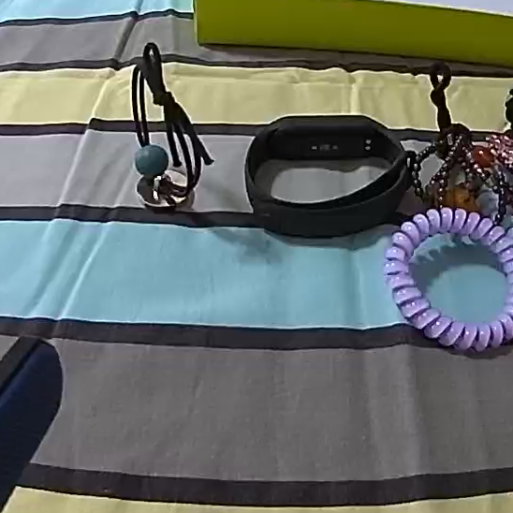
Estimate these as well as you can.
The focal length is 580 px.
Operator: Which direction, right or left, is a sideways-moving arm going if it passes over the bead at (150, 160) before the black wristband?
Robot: right
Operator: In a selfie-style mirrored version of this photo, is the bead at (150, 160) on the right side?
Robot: yes
